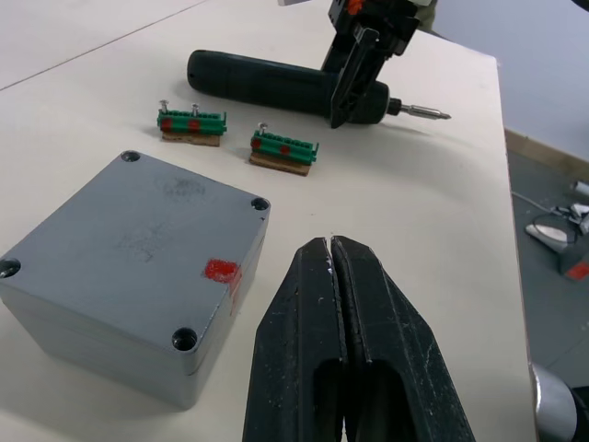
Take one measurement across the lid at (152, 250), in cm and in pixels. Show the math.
Physical size ≈ 7.3 cm
Endpoints: (49, 216), (233, 278)
Size in the image = √((233 - 49)² + (278 - 216)²) = 194 px
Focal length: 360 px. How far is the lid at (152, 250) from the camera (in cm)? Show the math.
Distance from the camera = focal length · physical size / size in the image = 360 · 7.3 / 194 = 13.5 cm
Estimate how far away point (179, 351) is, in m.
0.110
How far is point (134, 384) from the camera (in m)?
0.144
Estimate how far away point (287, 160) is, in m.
0.268
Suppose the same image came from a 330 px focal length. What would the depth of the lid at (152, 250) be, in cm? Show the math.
Distance from the camera = focal length · physical size / size in the image = 330 · 7.3 / 194 = 12.4 cm
